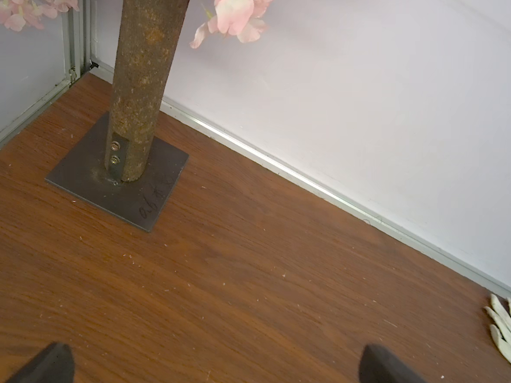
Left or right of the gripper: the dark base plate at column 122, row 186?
For the dark base plate at column 122, row 186, it's left.
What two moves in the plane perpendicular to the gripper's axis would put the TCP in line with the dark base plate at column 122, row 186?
You'd move 0.124 m left and 0.094 m down.
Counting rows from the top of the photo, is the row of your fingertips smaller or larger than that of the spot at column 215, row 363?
The row number is smaller for the fingertips.
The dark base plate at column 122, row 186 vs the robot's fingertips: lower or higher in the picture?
The dark base plate at column 122, row 186 is higher in the picture.
